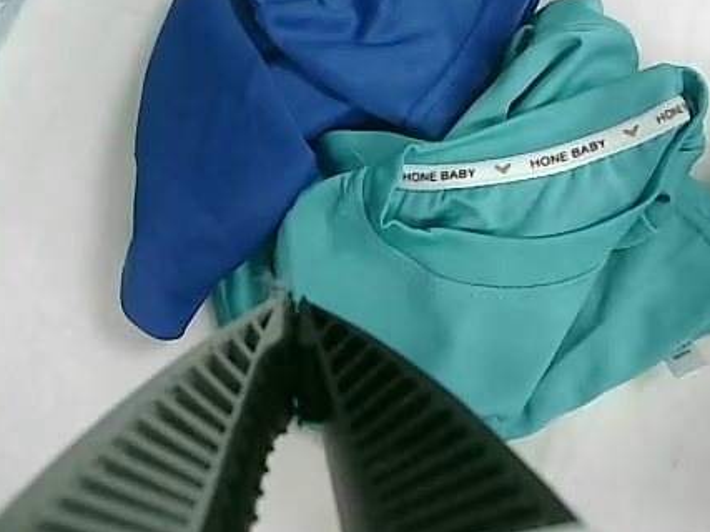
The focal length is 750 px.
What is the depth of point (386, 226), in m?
0.278
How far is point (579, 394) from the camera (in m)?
0.297
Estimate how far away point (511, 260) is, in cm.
27.5
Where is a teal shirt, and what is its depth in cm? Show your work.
Position in the image: (539, 288)
Edges: (461, 118), (596, 394)
Size in pixels = √((596 - 461)² + (394 - 118)²) = 307 px
Physical size ≈ 12.1 cm
Depth = focal length × physical size / size in pixels = 750 × 12.1 / 307 = 29.6 cm
